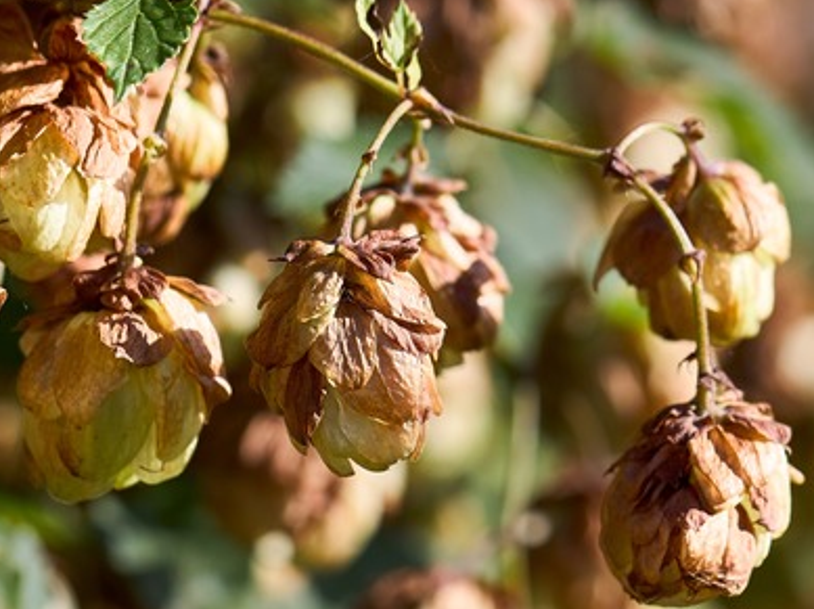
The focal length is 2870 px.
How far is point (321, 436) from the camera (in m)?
0.34
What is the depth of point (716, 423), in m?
0.35
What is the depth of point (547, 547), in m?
0.49
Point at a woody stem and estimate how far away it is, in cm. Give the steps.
Pixel: (392, 86)
Edges: (208, 11), (597, 162)
Apparent span = √((597 - 208)² + (162 - 11)²) = 417 px
Physical span ≈ 5.1 cm
Depth = focal length · physical span / apparent span = 2870 · 5.1 / 417 = 35.1 cm
